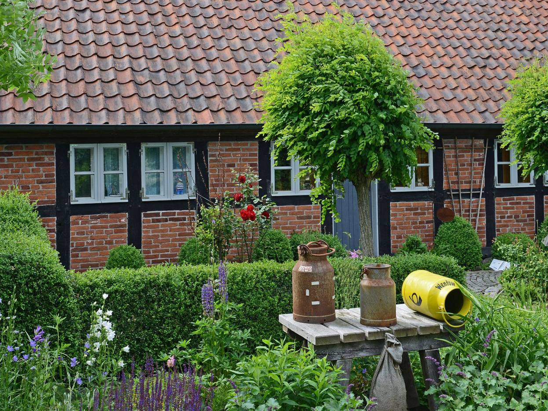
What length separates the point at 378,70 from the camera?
22.4 feet

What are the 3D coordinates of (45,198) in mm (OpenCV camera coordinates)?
(-3082, -95, 9087)

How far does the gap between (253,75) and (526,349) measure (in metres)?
7.08

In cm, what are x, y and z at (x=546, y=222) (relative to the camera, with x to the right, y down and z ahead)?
(491, 30, 1166)

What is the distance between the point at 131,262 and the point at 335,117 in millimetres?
3781

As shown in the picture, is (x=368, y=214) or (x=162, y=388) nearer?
(x=162, y=388)

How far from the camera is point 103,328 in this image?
442 centimetres

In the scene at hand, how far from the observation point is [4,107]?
878cm

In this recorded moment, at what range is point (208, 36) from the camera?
10.9 m

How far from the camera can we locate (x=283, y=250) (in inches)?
352

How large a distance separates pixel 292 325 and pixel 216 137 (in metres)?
5.93

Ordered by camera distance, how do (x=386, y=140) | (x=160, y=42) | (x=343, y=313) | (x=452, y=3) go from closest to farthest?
(x=343, y=313)
(x=386, y=140)
(x=160, y=42)
(x=452, y=3)

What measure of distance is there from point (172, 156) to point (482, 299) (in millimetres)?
5763

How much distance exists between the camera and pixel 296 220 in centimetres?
1027

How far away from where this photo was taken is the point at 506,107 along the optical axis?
29.6 ft

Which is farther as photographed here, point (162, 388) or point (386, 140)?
point (386, 140)

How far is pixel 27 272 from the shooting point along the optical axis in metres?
4.59

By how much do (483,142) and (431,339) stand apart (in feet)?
26.1

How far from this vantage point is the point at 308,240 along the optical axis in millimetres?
9479

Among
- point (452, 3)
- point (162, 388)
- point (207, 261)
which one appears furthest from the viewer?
point (452, 3)

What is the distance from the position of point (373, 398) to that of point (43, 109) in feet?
21.7

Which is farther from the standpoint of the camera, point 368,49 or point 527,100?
point 527,100

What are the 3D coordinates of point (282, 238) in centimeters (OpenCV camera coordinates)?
(12, 46, 907)
